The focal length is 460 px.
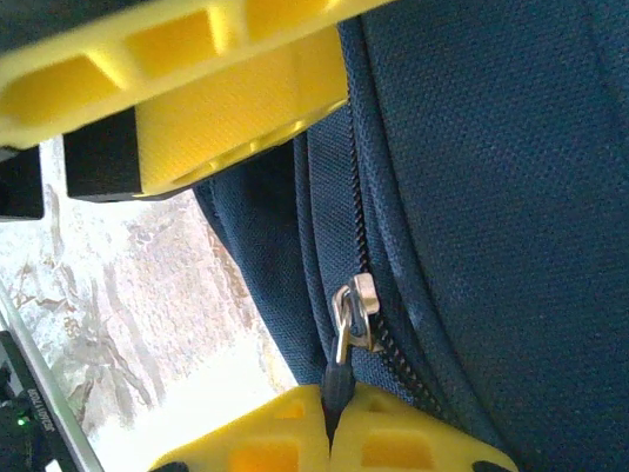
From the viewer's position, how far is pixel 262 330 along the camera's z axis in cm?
23.0

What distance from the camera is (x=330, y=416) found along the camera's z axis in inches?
3.08

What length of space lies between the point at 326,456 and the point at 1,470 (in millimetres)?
410

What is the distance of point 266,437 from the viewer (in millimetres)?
72

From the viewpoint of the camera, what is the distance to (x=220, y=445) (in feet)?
0.227

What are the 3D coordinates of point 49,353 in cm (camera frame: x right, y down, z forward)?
(-21.7, 9.6, 37.8)

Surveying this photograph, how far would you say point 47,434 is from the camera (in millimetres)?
371

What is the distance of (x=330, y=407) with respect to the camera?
8.0 centimetres

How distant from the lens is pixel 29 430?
37.6cm

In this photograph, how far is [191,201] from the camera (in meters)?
0.262

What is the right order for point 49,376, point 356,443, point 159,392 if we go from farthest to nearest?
point 49,376 → point 159,392 → point 356,443

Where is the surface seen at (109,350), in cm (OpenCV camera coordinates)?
(-14.2, 7.9, 32.0)

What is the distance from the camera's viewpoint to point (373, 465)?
7.1 cm

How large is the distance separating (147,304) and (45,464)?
197mm

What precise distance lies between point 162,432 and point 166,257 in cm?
10.8

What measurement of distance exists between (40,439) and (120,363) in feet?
0.451

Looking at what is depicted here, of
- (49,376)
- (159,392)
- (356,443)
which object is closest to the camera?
(356,443)

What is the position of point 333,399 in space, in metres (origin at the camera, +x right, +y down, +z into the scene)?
(0.003, 0.029, 0.081)

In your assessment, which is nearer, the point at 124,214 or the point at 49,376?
the point at 124,214

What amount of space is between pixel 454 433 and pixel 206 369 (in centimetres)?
20.8

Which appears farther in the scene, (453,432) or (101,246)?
(101,246)

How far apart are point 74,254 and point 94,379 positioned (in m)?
0.094
